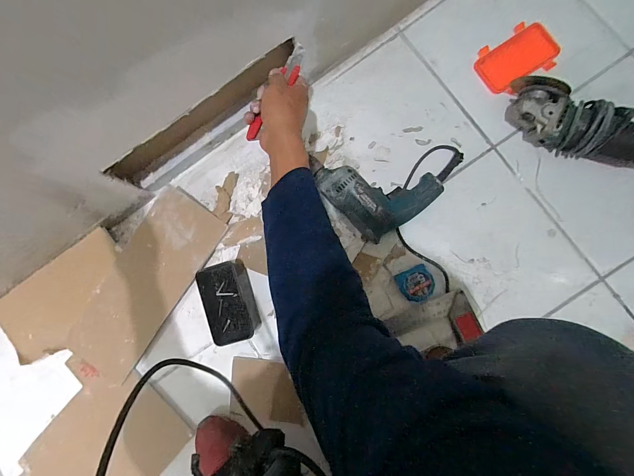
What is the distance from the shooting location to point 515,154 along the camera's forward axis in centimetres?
56.4

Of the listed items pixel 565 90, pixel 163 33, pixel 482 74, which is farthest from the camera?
pixel 482 74

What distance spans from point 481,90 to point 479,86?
11 millimetres

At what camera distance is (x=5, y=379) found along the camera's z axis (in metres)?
0.671

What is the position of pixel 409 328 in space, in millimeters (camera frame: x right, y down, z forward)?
(173, 170, 548)

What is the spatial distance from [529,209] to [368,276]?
31.8 centimetres

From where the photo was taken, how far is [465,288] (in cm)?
54.8

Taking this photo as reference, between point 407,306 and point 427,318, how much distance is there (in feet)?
0.139

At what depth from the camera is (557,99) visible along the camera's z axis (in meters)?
0.495

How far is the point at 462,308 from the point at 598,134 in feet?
1.176

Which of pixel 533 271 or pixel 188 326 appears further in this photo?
pixel 188 326

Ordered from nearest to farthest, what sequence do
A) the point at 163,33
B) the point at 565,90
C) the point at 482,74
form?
the point at 163,33 < the point at 565,90 < the point at 482,74

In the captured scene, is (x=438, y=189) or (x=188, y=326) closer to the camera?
(x=438, y=189)

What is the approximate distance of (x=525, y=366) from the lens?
0.673ft

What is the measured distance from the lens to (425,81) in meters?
0.582

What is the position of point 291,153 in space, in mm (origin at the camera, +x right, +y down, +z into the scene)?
(-31, -104, 360)

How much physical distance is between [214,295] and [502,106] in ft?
2.165

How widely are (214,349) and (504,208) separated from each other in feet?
2.050

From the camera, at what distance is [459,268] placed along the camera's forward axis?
55.2 centimetres

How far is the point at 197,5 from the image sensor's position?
0.409 meters

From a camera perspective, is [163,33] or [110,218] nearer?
[163,33]

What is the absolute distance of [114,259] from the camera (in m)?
0.589

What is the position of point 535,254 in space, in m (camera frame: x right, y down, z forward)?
(0.400, 0.030, 0.537)
